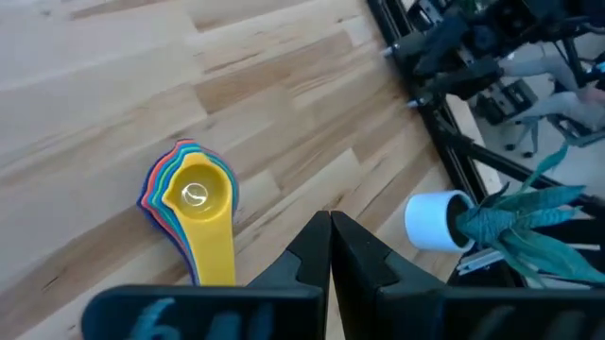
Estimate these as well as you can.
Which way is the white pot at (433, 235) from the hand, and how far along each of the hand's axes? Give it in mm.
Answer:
195 mm right / 206 mm down / 329 mm forward.
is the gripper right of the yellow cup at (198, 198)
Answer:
Yes.
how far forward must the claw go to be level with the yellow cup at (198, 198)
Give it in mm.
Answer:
150 mm.
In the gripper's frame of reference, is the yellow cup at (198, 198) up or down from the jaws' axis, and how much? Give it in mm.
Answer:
59 mm down.
